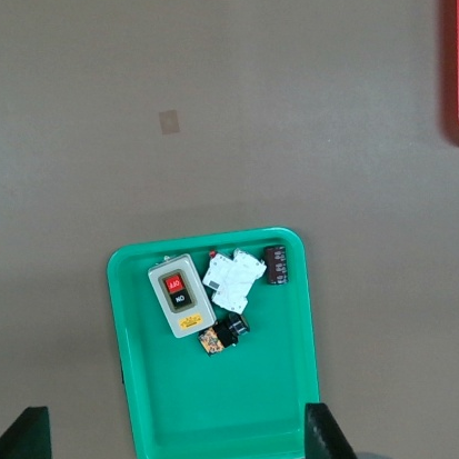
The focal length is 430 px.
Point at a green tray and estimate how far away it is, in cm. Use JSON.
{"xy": [227, 409], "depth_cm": 62.4}
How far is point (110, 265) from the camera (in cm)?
57.0
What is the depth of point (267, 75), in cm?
56.4
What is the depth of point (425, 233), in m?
0.594
